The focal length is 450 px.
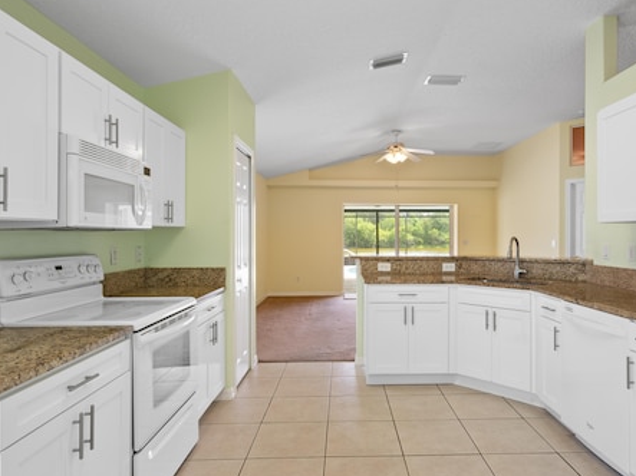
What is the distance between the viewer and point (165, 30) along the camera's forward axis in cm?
285

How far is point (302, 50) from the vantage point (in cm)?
344

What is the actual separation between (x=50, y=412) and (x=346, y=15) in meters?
2.73

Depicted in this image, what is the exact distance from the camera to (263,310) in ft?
25.3

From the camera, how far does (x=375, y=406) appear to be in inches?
134

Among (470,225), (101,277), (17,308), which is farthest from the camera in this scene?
(470,225)

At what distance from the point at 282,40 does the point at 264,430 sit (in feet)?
8.79

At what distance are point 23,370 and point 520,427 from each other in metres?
2.81

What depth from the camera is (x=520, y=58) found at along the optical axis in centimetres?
408

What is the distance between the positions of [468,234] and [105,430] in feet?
28.3

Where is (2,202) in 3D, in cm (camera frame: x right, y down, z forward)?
(-116, -13, 178)

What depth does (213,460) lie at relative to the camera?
105 inches

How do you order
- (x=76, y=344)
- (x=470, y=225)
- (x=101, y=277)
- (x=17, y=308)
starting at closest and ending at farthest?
(x=76, y=344)
(x=17, y=308)
(x=101, y=277)
(x=470, y=225)

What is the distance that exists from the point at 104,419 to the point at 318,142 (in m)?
5.52

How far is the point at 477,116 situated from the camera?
6.27 meters

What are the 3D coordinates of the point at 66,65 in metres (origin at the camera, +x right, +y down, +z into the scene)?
(-1.15, -0.80, 2.18)

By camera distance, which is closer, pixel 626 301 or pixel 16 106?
pixel 16 106

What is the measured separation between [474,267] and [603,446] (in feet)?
6.70

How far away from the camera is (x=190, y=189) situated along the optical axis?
3.67m

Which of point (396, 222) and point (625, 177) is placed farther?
point (396, 222)

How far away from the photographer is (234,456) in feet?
8.90

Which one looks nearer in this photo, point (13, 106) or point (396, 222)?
point (13, 106)

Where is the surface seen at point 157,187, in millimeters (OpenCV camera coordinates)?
(-1091, -353, 3198)
